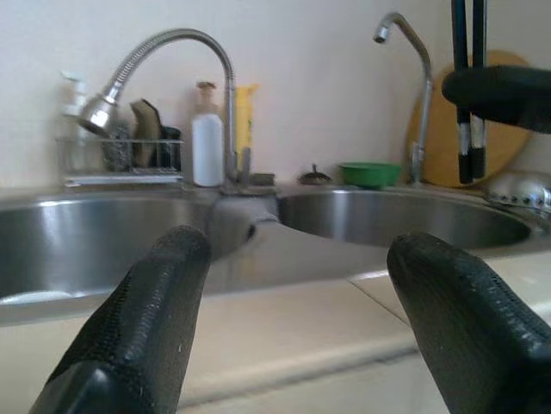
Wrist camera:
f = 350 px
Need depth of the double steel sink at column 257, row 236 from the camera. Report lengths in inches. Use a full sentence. The z-distance from the camera to the double steel sink at column 257, row 236 is 15.5 in.
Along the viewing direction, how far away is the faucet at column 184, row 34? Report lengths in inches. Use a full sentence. The faucet at column 184, row 34 sits 19.4 in from the camera.
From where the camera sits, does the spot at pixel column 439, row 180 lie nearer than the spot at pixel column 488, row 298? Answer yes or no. no
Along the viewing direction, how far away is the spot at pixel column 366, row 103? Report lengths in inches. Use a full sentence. In camera coordinates, the spot at pixel column 366, row 103 has a depth of 32.0 in.
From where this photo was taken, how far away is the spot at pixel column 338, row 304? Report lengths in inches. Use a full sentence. The distance from the camera to the spot at pixel column 338, row 304 comes out to 8.9 in.
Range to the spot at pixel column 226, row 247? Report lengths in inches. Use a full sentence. The camera is separated from the spot at pixel column 226, row 247 by 19.8 in.
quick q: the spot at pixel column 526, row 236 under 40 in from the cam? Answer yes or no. yes
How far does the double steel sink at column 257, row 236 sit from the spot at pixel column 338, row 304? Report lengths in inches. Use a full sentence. Taking depth into account, the spot at pixel column 338, row 304 and the double steel sink at column 257, row 236 are 7.1 in apart.
